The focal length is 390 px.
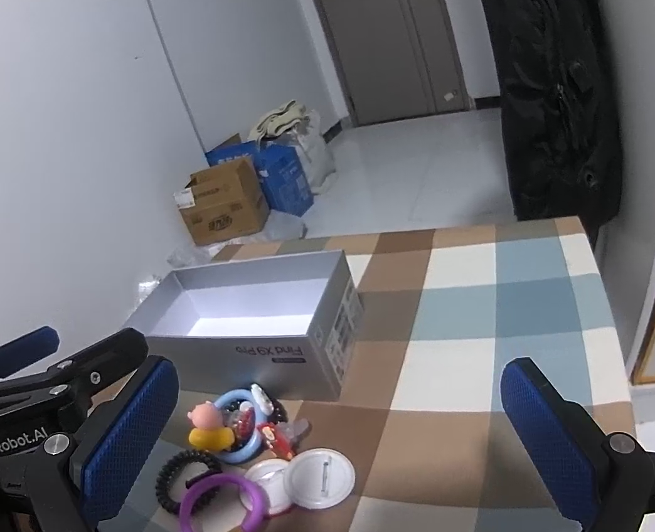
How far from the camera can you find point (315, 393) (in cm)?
25.3

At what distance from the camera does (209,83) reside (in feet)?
4.78

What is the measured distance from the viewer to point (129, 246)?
3.754 ft

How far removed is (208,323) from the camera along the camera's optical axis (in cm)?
37.7

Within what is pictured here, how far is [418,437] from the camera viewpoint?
208 millimetres

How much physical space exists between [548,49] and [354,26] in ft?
7.45

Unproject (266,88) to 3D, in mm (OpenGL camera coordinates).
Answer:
(-321, 916, -1839)

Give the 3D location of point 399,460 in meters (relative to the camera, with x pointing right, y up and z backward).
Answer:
(0.040, -0.112, -0.199)

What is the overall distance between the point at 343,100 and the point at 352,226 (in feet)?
4.99

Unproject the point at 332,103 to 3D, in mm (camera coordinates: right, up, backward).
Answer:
(27, 1127, -2534)

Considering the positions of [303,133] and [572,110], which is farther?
[303,133]

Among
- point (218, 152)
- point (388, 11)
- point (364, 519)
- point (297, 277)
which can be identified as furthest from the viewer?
point (388, 11)

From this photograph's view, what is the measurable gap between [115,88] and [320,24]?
1.69 m

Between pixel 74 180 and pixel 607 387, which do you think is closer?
pixel 607 387

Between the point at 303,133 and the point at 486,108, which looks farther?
the point at 486,108

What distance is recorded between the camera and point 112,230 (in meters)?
1.08

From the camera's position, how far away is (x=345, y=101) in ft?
8.30

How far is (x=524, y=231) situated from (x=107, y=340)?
35.2 cm

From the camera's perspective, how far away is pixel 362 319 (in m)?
0.32

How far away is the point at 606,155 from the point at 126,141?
1.29 metres

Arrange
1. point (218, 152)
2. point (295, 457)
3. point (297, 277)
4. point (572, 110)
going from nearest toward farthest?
point (295, 457) → point (297, 277) → point (572, 110) → point (218, 152)

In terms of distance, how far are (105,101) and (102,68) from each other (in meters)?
0.12

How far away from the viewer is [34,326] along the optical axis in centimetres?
83.3
